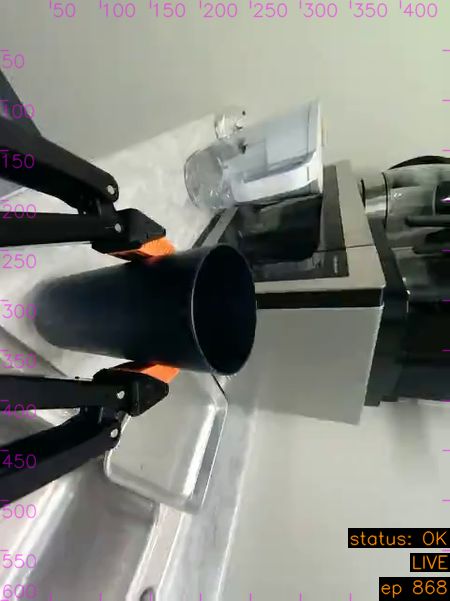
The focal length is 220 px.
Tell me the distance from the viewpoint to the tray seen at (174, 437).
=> 42.6 cm.
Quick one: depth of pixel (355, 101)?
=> 66.3 cm.
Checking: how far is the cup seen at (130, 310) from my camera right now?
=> 11.9 cm.
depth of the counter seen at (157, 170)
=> 40.2 cm.
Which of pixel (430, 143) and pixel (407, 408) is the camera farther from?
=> Pixel (430, 143).
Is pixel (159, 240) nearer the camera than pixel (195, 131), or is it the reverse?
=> Pixel (159, 240).
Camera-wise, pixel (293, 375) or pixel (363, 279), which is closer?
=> Pixel (363, 279).
